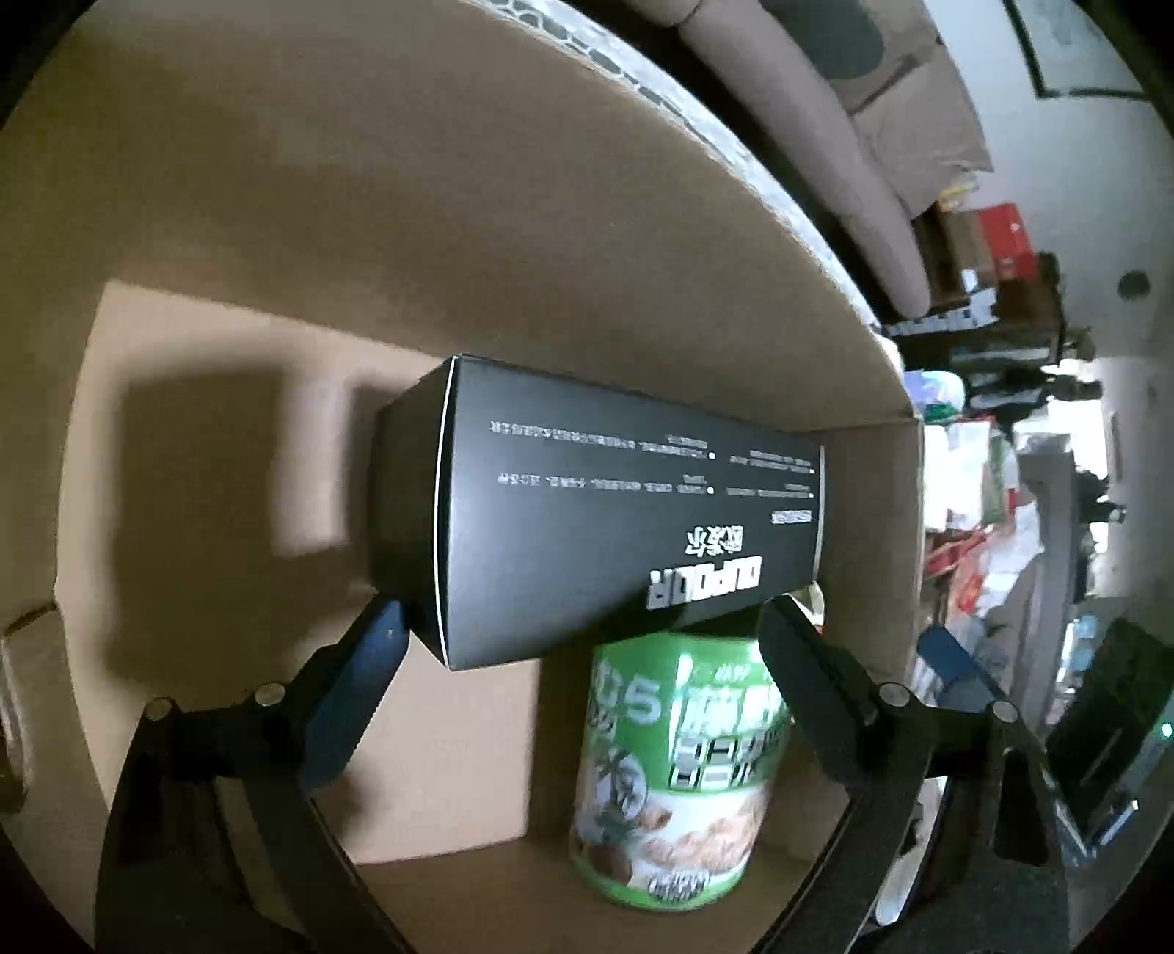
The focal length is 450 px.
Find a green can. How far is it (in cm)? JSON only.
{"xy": [687, 717], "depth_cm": 14.6}
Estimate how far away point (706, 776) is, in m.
0.14
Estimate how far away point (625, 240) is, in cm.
9.1
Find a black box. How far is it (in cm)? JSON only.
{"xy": [540, 511], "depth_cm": 10.3}
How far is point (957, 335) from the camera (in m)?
1.62
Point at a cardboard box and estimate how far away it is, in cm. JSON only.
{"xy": [263, 213], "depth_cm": 7.3}
